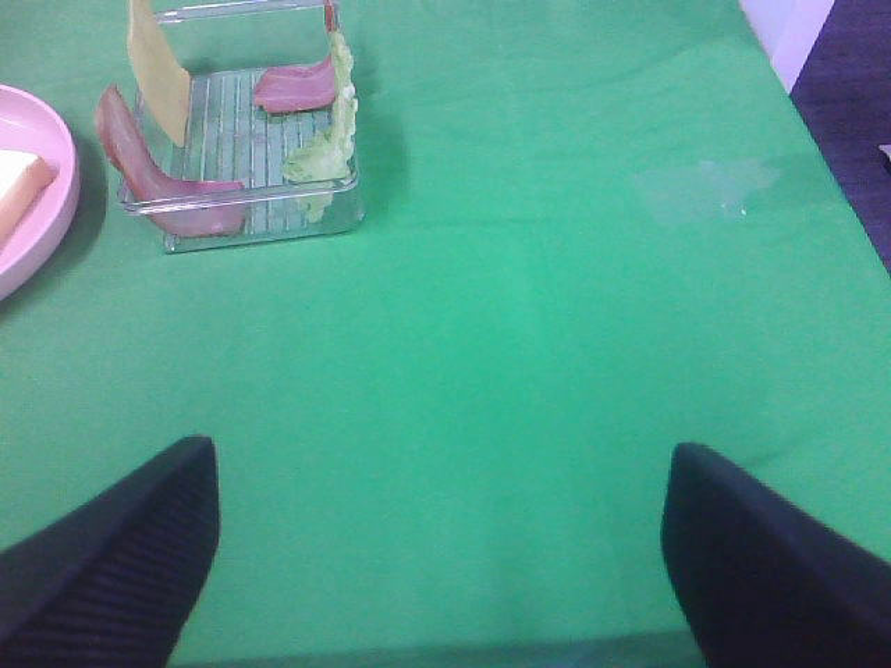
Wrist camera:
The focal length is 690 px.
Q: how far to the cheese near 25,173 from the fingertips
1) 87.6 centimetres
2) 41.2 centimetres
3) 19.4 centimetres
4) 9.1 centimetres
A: 2
